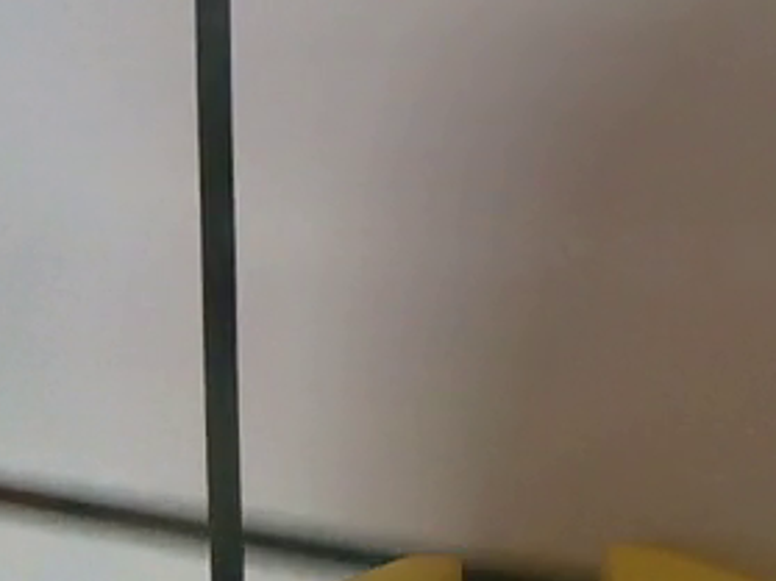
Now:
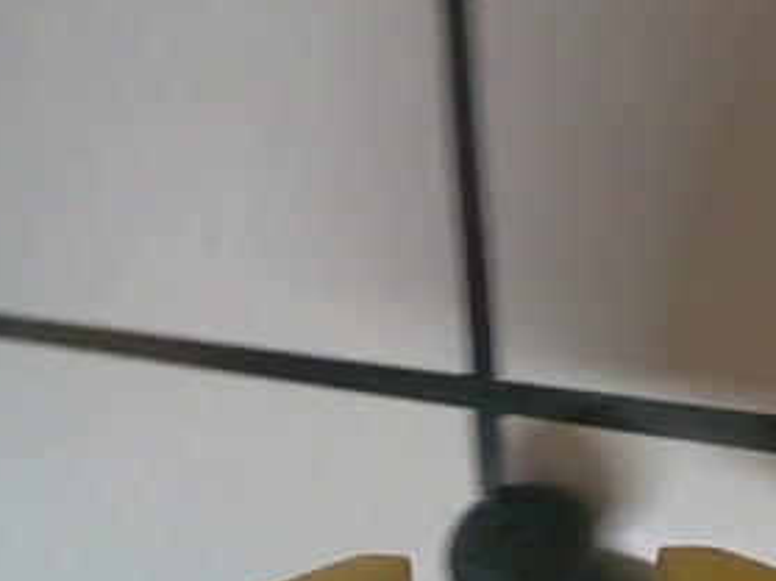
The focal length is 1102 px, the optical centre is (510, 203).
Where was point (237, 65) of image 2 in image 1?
out of view
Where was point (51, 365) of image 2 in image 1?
out of view
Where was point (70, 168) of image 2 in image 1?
out of view
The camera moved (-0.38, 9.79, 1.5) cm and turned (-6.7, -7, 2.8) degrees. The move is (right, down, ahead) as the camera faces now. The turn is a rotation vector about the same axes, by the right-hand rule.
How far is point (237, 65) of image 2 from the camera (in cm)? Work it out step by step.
Same point in image 1: out of view, so can't triangulate
Depth by eye ≈ 12.6 cm
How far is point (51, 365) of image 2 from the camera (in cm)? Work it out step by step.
Same point in image 1: out of view, so can't triangulate
Depth by eye ≈ 15.3 cm
